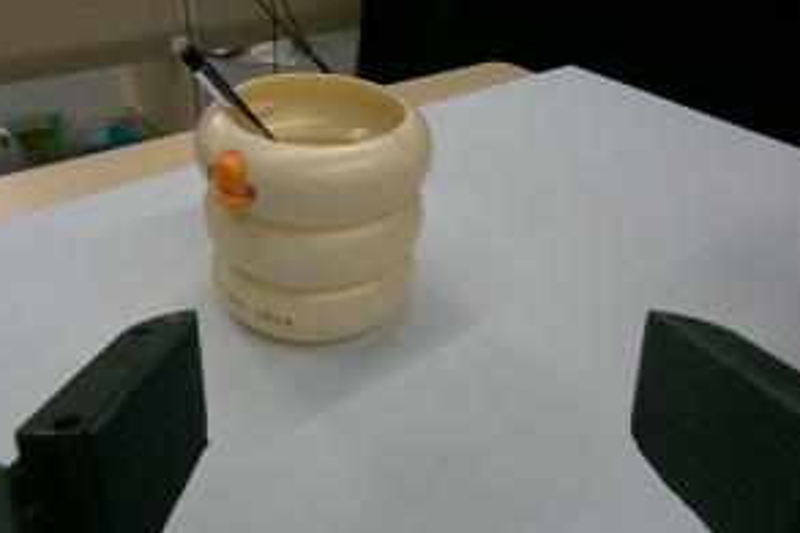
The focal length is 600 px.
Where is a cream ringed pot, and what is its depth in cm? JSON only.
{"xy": [315, 206], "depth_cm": 22.7}
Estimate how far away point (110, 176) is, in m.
0.44
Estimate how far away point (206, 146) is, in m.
0.24
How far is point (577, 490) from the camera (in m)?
0.23
